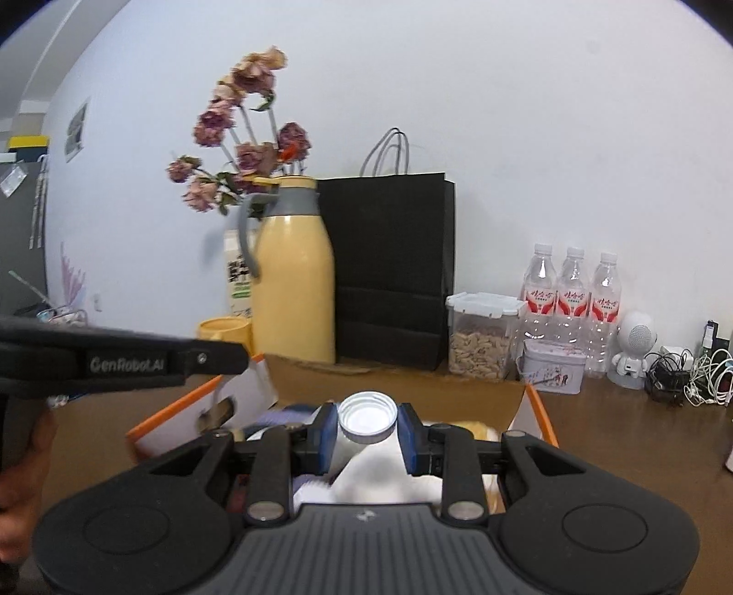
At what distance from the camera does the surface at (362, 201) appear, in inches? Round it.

22 inches

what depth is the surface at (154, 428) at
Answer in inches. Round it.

10 inches

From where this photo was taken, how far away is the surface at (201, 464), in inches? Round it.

3 inches

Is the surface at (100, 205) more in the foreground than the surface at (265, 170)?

nope

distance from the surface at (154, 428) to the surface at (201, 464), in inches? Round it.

9 inches

